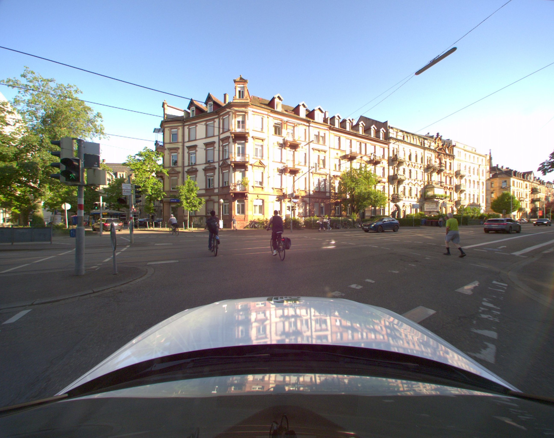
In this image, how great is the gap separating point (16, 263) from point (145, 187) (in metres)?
23.9

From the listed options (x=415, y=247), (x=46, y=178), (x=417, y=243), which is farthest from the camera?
(x=46, y=178)

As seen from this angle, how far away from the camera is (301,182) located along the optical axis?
101 feet

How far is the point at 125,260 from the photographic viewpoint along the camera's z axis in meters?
7.03

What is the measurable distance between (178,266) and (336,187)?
31181mm

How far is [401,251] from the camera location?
30.8 ft

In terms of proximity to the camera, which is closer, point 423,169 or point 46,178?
point 46,178

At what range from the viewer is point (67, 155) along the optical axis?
5032 mm

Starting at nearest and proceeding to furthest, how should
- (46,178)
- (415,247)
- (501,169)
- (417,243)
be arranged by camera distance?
(415,247)
(417,243)
(46,178)
(501,169)

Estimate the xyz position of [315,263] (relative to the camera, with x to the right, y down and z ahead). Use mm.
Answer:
(1139, 1477, 6765)

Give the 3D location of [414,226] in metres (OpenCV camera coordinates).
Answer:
(21.93, 1.37, 33.90)

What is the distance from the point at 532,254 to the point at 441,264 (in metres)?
6.61

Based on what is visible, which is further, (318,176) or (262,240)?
(318,176)

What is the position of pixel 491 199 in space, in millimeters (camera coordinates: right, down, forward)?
(74637, -6302, 73528)

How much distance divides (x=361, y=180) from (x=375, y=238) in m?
15.4

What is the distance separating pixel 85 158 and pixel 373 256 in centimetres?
960

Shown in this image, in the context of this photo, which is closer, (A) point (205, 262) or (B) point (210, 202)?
(A) point (205, 262)

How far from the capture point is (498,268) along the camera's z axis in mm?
6712

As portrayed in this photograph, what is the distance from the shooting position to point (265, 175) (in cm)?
2688

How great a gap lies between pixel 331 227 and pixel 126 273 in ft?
72.2

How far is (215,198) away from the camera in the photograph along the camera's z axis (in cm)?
2866

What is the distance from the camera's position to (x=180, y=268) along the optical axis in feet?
19.1

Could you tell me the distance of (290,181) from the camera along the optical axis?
29766 millimetres
